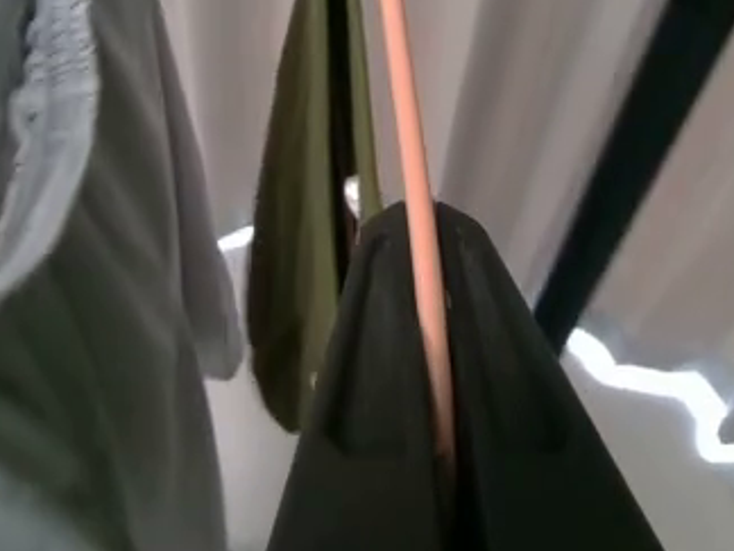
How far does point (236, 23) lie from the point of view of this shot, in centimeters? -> 109.2 cm.
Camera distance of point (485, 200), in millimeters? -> 1172 mm.
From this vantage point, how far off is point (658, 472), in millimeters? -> 1260 mm.
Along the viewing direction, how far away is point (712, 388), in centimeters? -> 131.7 cm.
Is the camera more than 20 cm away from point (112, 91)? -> Yes.
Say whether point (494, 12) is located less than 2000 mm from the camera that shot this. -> Yes.
